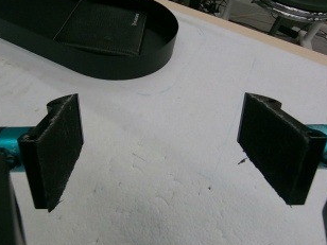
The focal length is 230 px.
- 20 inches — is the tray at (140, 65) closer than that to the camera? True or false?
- true
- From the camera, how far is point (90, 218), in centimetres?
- roughly 15.0 centimetres
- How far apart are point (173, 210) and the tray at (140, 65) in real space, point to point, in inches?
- roughly 5.7 inches
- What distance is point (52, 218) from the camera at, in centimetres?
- roughly 14.5 centimetres
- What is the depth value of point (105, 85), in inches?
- roughly 9.2 inches
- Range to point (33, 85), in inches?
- roughly 8.5 inches
